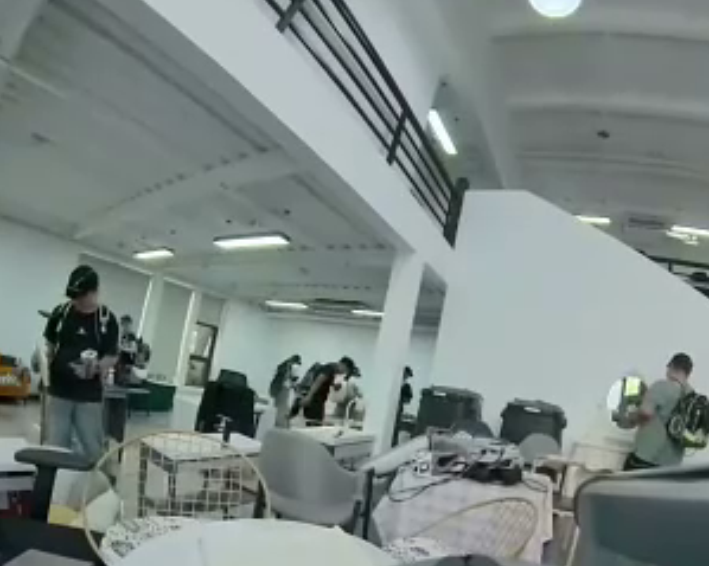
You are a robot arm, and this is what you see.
(1) Can you tell how far the table @ <221, 562> is from the camera, in meters? Leave out the unit.
Solution: 0.41
(2) Need depth of the spot at pixel <565, 354> from the camera. (Unit: meters) Leave out the unit.
Solution: 3.36
(3) Using depth, how far is the spot at pixel <413, 140> from the table @ <221, 562>, in meters? Leave out the unit.
Solution: 4.07
